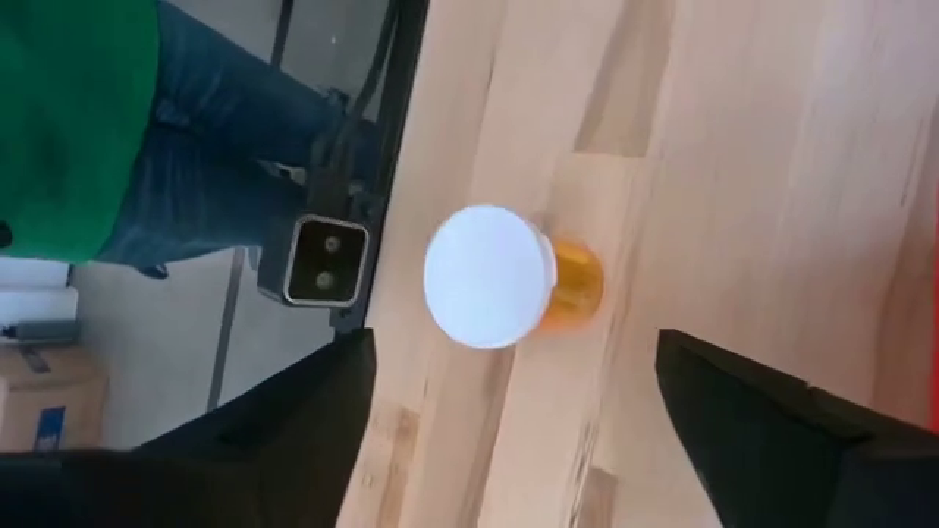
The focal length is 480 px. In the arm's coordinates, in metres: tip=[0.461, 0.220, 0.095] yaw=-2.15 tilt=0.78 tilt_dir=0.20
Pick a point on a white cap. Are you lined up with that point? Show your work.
White cap: at (490, 269)
Where the gripper would land, going straight down: (641, 345)
Offset right in the picture ≈ -0.026 m
Offset up in the picture ≈ 0.023 m
Picture right, in the arm's axes = (cos(yaw), sin(yaw)) = (cos(-2.15), sin(-2.15)) = (-0.547, -0.837)
Picture up, in the arm's axes = (-sin(yaw), cos(yaw)) = (0.837, -0.547)
Move = offset right · picture right + offset up · picture up = -0.026 · (-0.547, -0.837) + 0.023 · (0.837, -0.547) = (0.033, 0.009) m
New position = tip + move = (0.461, 0.220) + (0.033, 0.009) = (0.494, 0.229) m
Distance to move = √(0.033² + 0.009²) = 0.034 m
Lined up (within 0.02 m)? 0.034 ≥ 0.02, so no
